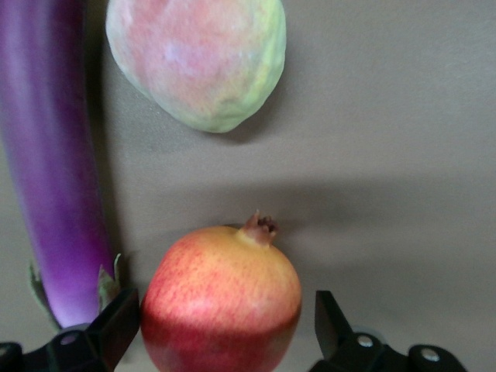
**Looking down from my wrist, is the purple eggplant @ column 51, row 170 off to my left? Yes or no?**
Yes

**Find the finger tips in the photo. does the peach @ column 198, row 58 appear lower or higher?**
The peach @ column 198, row 58 is higher in the photo.

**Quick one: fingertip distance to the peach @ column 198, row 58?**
The gap is 4.7 in.

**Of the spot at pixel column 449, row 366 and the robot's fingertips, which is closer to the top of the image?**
The robot's fingertips are closer to the top edge than the spot at pixel column 449, row 366.

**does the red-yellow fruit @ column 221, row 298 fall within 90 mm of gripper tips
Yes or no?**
Yes

